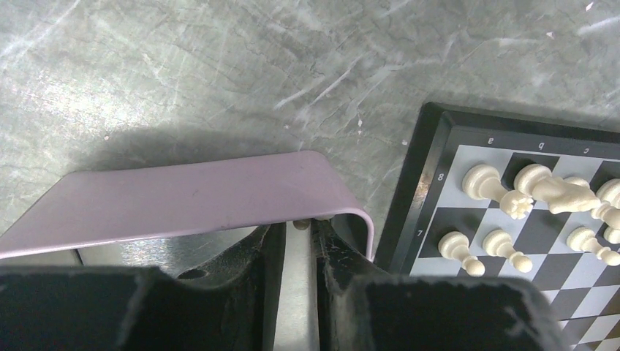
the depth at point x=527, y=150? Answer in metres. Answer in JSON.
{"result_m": 0.153}
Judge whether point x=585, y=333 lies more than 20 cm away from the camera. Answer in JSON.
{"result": true}
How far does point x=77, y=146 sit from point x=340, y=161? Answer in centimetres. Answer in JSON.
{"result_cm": 10.7}
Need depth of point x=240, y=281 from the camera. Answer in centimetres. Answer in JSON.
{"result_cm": 6.5}
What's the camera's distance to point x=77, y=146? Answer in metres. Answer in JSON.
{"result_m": 0.119}
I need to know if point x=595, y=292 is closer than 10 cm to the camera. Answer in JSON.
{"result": false}
